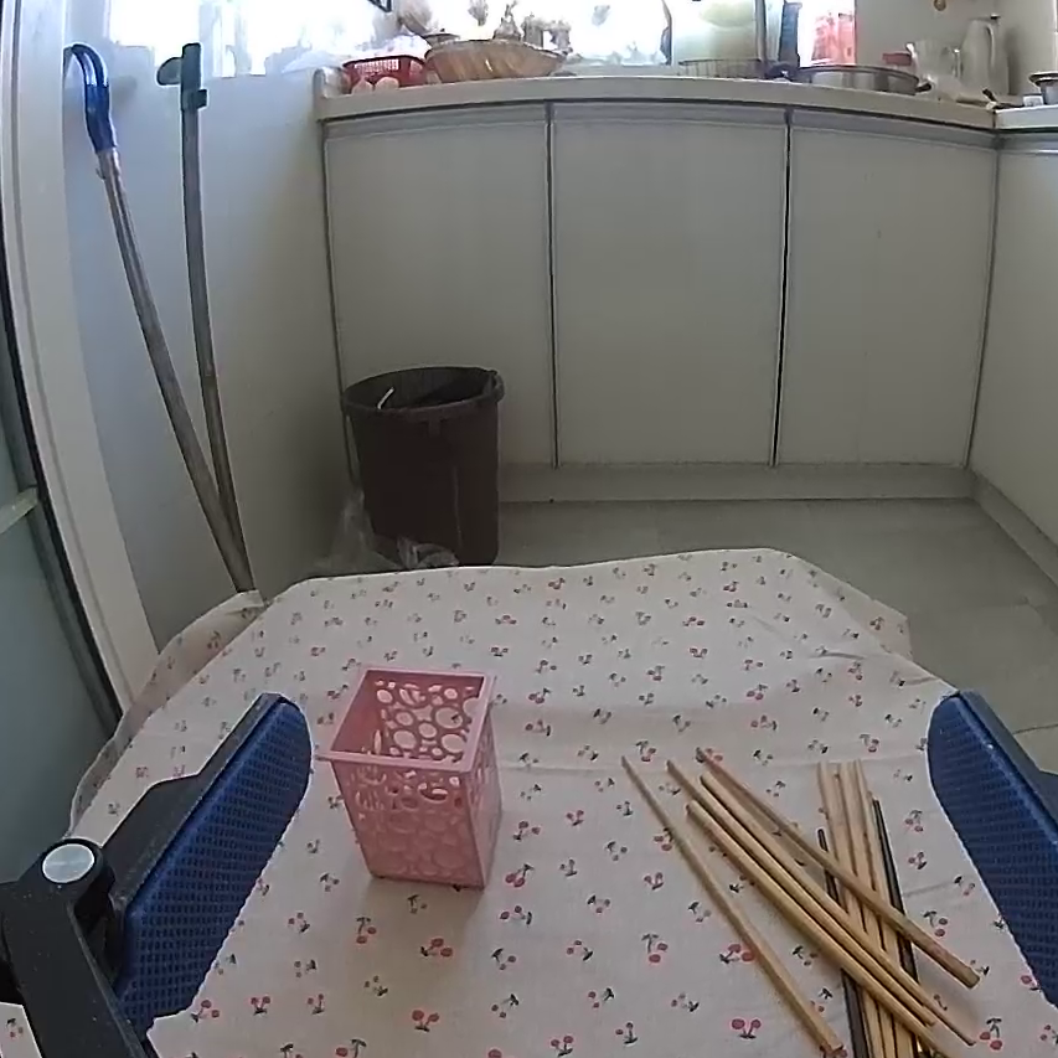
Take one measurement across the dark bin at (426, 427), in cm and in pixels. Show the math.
Real size ≈ 21.9 cm
Edges: (359, 462), (498, 466)
Size in the image = √((498 - 359)² + (466 - 462)²) = 139 px
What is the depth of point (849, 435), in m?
1.409
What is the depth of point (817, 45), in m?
1.638
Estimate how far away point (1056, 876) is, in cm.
7.2
